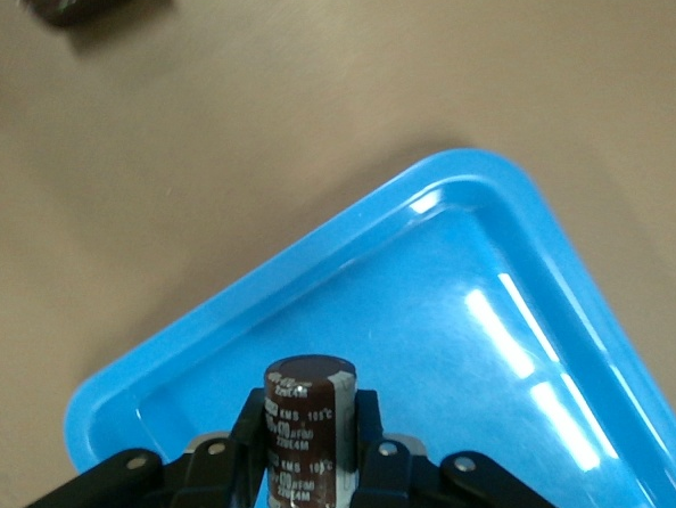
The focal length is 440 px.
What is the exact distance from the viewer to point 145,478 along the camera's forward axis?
10.5 centimetres

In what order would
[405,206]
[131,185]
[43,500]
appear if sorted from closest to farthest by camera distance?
[43,500] < [405,206] < [131,185]

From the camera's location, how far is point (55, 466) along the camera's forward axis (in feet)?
0.855

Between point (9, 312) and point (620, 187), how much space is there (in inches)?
13.28

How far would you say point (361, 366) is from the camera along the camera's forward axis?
23.3 cm

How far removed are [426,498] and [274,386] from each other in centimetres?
5.2

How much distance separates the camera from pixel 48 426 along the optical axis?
25.8 cm

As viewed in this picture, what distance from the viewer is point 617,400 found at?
0.202m

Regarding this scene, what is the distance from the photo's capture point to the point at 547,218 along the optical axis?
0.617 feet

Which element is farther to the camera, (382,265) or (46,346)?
(46,346)

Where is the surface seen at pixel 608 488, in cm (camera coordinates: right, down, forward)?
(14.4, 12.4, 22.9)

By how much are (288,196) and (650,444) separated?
21.0cm

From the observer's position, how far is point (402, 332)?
0.230m

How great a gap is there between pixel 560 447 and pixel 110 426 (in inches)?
9.38

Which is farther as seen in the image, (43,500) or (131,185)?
(131,185)

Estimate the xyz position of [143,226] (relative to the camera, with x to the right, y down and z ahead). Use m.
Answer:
(-0.105, -0.015, 0.240)

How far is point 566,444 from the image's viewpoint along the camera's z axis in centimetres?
22.8

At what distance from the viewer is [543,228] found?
18.9 centimetres

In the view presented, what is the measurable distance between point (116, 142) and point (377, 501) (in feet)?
0.734

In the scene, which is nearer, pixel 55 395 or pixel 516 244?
pixel 516 244

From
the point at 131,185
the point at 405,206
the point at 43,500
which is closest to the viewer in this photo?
the point at 43,500

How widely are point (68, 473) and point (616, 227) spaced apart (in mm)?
335

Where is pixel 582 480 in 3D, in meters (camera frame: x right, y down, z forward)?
(0.130, 0.120, 0.230)
